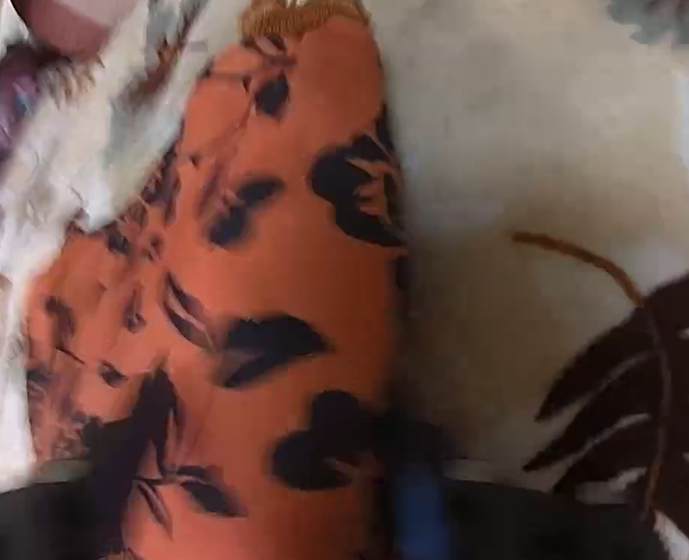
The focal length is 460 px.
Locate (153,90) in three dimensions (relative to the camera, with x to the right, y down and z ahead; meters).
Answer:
(-0.135, -0.139, 0.294)

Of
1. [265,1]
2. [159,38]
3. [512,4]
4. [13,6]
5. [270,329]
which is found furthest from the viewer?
[13,6]

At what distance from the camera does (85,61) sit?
422 millimetres

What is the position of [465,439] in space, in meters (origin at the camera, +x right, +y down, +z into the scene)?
(0.035, 0.044, 0.120)

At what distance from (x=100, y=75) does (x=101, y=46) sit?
0.193ft

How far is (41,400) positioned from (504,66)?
0.26 meters

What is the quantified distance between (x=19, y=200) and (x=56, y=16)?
0.26m

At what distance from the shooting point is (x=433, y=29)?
0.15m

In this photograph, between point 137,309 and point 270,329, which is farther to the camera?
point 137,309

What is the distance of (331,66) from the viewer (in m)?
0.12

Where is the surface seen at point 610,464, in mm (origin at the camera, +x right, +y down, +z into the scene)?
(68, 45, 95)

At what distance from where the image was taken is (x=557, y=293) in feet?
0.37

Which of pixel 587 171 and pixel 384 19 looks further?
pixel 384 19

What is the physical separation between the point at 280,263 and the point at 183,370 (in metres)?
0.04

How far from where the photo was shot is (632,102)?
0.348 ft

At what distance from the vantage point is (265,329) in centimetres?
10.7

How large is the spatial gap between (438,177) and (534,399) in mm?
74

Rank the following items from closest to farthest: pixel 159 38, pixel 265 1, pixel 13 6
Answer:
pixel 265 1
pixel 159 38
pixel 13 6

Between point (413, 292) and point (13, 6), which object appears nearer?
point (413, 292)

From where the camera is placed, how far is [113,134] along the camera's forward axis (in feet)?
1.09

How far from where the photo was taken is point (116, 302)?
0.17 metres

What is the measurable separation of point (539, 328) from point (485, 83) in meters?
0.08

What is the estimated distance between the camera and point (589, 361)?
0.344 ft
